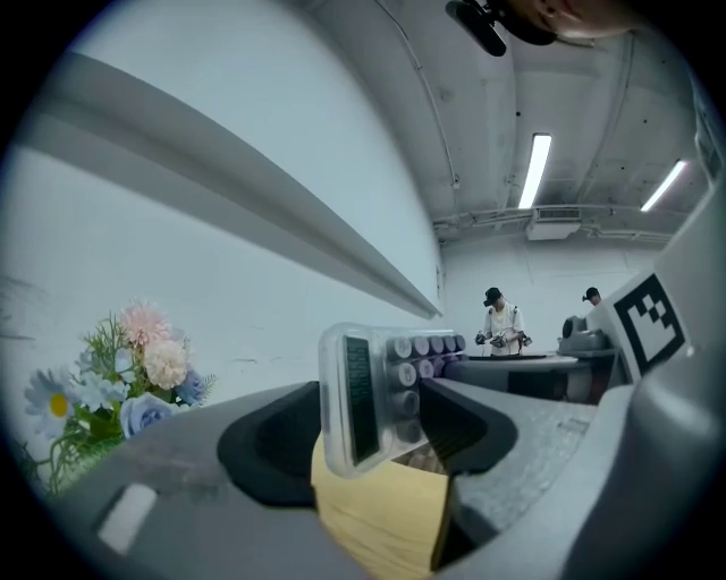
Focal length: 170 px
- Depth reading at the point at <513, 199>?
- 2.10 m
- Depth reading at the point at <503, 249>?
- 2.85 m
- Depth reading at the point at <370, 153>?
- 0.83 m
